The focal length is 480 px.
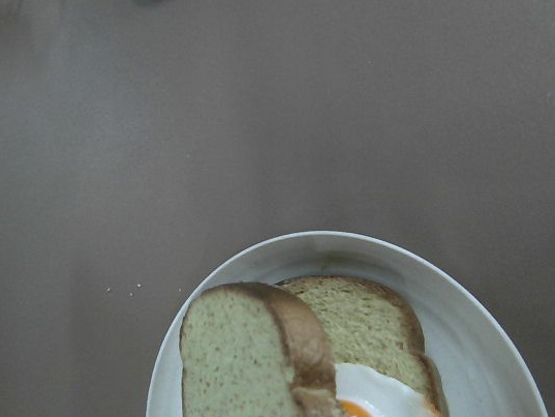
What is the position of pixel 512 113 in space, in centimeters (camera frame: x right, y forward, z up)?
(11.3, 23.3, 4.6)

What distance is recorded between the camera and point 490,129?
0.775ft

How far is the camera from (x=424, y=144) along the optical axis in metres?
0.250

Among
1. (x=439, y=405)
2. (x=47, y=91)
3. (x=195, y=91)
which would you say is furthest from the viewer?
(x=47, y=91)

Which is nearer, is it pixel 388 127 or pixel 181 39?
pixel 388 127

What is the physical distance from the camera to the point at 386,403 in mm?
208

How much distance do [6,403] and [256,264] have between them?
0.852 ft

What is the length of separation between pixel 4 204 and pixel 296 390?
0.377 meters

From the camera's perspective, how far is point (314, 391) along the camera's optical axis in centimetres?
13.5

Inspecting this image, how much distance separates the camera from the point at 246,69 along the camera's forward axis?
1.031 feet

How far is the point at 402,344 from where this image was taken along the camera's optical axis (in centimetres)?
21.6

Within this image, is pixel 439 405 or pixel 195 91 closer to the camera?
pixel 439 405

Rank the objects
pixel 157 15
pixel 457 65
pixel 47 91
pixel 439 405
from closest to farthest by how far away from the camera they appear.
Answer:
1. pixel 439 405
2. pixel 457 65
3. pixel 157 15
4. pixel 47 91

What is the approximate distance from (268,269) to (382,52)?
13.7 cm

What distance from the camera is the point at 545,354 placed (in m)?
0.208

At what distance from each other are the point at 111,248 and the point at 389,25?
23.6cm

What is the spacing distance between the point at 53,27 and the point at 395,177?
0.345 meters

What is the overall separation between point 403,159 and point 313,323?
13.4 centimetres

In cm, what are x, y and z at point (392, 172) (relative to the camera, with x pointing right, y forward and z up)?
(6.1, 25.6, 1.9)

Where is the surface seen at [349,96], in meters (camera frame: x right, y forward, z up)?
(0.041, 0.276, 0.064)

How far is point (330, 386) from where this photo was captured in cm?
13.9

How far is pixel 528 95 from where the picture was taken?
23.1 cm
